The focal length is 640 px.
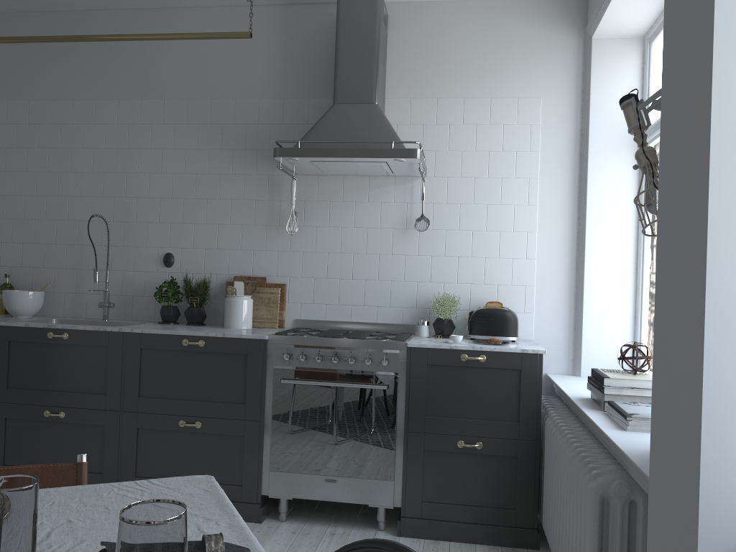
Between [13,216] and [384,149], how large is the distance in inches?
108

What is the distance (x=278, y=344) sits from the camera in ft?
11.6

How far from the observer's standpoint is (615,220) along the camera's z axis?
149 inches

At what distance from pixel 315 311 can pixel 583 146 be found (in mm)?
1954

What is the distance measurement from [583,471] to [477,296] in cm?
173

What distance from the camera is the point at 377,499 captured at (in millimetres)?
3431

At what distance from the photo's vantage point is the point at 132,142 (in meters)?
4.33

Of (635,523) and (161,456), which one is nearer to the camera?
(635,523)

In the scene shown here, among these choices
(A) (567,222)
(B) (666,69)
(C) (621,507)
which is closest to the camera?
(B) (666,69)

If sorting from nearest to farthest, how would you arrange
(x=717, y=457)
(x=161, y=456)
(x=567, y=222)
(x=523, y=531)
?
(x=717, y=457), (x=523, y=531), (x=161, y=456), (x=567, y=222)

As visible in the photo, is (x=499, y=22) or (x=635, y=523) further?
(x=499, y=22)

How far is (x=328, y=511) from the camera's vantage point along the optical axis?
373 centimetres

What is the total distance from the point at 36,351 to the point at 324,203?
1.94 m

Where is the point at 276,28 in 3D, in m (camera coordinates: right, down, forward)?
(-0.60, -1.63, 4.20)

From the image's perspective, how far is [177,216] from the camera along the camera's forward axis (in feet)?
14.0

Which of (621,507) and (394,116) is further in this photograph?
(394,116)

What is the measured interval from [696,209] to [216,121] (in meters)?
3.48

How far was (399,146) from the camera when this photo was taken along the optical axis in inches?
141

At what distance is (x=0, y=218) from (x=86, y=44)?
4.45 feet

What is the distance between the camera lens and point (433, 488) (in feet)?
11.1

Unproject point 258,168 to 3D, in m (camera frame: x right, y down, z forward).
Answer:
(-0.72, -0.71, 4.20)

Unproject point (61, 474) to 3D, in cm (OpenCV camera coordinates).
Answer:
(-84, 55, 176)

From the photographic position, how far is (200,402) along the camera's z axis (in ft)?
11.8
